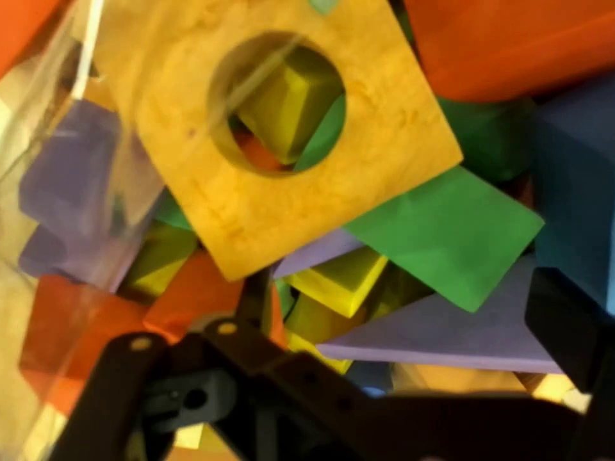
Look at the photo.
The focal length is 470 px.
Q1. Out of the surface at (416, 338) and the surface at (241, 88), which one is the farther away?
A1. surface at (416, 338)

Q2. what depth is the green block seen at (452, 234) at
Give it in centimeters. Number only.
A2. 14.6

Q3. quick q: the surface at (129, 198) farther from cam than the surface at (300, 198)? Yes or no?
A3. yes

